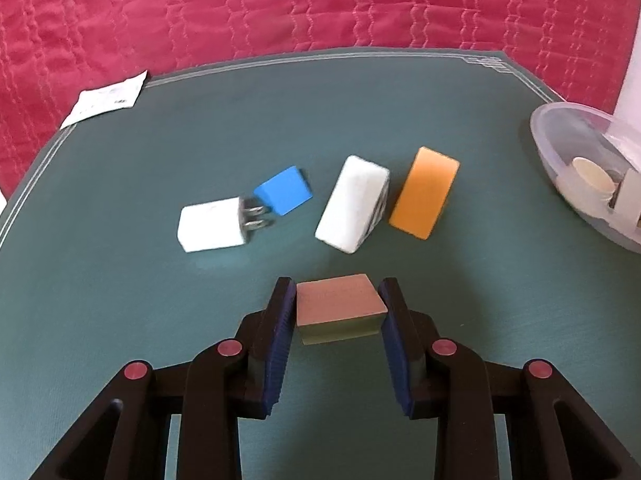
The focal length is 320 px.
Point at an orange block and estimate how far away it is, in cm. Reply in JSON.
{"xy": [423, 193], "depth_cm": 21.4}
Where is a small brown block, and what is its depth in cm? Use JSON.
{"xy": [340, 305], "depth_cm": 10.4}
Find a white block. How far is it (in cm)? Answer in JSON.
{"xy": [350, 203], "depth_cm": 20.7}
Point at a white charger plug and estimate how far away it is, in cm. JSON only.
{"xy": [212, 227], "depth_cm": 19.3}
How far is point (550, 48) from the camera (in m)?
0.531
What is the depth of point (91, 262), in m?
0.194
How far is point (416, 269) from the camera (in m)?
0.197
